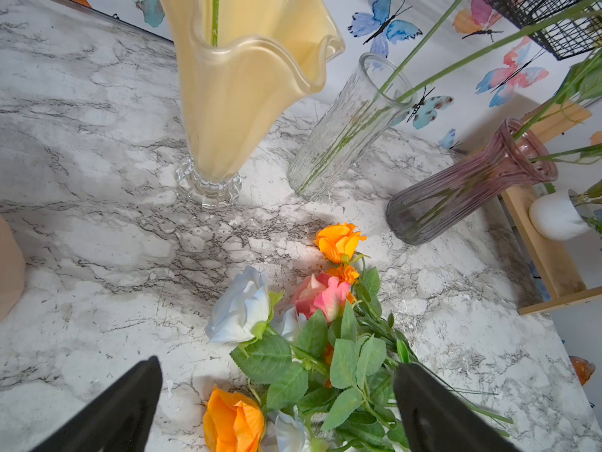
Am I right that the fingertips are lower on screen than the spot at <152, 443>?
no

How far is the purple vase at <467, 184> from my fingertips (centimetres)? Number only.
40.2

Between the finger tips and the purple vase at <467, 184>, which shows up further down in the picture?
the finger tips

